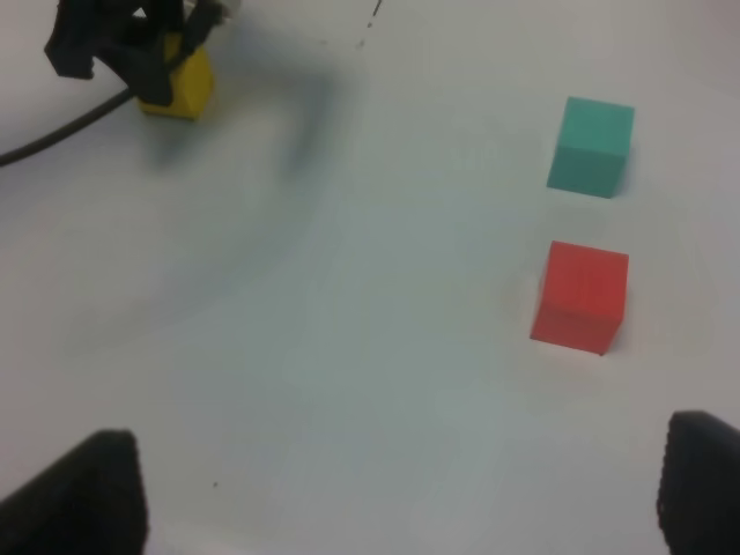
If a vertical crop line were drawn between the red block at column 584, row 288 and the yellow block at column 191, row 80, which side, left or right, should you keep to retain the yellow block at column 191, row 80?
Left.
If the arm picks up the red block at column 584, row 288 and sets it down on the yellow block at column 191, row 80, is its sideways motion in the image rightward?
No.
